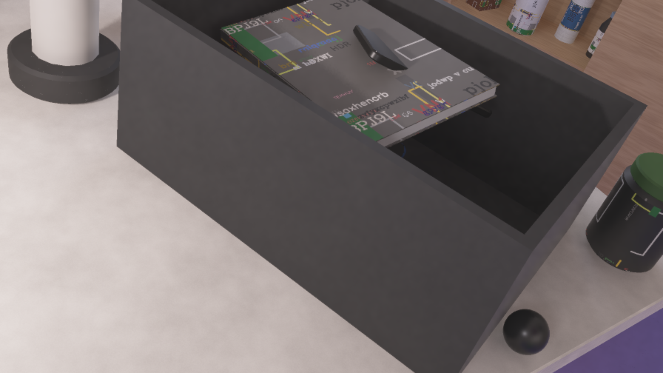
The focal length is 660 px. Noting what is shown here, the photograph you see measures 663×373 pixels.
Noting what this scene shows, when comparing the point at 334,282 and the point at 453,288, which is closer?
the point at 453,288

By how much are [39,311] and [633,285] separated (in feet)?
1.89

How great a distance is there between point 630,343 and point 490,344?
1578mm

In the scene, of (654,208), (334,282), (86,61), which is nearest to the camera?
(334,282)

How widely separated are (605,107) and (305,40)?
30.3cm

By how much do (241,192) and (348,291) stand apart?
0.13 metres

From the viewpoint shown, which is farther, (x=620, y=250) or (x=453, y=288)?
(x=620, y=250)

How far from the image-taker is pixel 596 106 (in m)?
0.66

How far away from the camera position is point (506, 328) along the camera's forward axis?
58.0 cm

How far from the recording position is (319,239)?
551 millimetres

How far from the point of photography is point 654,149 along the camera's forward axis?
181.9cm

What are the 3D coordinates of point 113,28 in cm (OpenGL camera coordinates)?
(-27.9, 20.2, -84.8)

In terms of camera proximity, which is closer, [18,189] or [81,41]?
[18,189]

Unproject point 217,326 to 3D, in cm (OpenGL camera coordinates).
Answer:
(-9.3, -11.3, -53.7)

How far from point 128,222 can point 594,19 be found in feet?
5.82

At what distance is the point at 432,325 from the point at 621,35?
1.49 metres

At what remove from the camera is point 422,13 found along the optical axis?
734mm

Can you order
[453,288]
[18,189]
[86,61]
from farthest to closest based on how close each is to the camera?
[86,61] → [18,189] → [453,288]

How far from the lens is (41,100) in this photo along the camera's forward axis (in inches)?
27.71

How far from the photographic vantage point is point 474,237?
1.494 feet

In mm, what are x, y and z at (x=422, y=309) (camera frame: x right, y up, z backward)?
(71, -95, -513)

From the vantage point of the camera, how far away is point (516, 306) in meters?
0.64

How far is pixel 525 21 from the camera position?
74.30 inches
